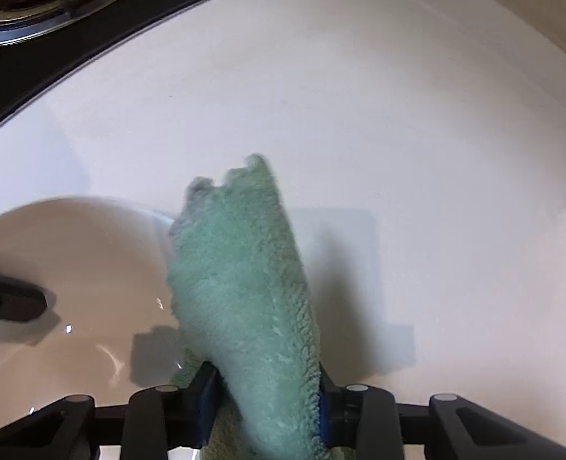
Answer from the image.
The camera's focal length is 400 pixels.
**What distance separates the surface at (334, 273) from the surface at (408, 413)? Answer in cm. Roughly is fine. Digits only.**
17

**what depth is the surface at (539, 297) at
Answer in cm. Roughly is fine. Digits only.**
26

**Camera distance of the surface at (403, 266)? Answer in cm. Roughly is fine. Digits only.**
26

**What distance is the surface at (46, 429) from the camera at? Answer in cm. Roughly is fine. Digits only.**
6

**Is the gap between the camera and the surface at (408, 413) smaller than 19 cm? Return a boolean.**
true

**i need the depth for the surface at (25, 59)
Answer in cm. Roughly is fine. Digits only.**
30

